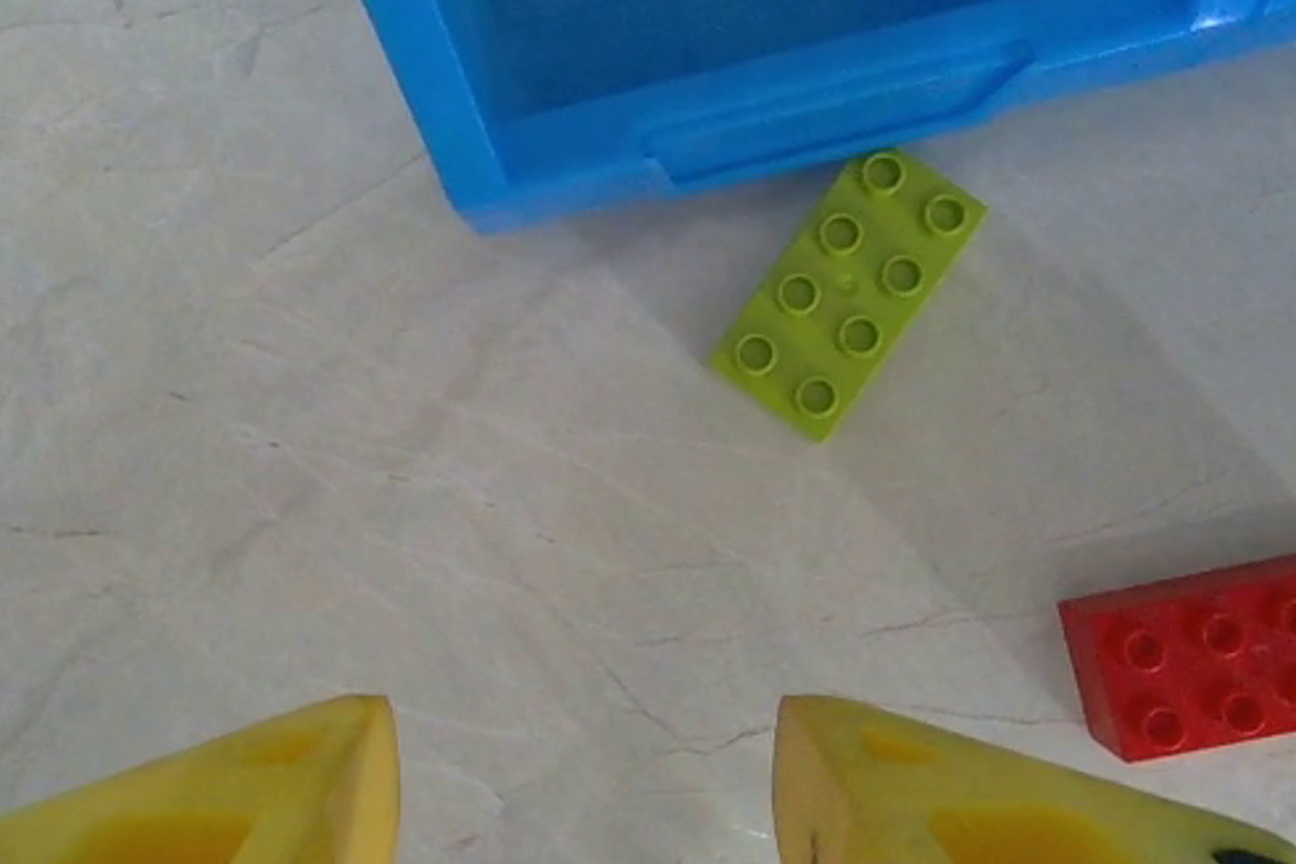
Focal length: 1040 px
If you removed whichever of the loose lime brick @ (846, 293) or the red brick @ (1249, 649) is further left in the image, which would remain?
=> The red brick
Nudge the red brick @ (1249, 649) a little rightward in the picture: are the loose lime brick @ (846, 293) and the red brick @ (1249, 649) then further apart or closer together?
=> Further apart
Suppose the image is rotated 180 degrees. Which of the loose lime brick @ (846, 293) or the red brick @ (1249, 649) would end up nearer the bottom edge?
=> The loose lime brick
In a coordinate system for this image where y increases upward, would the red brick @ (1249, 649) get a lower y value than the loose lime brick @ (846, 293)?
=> Yes
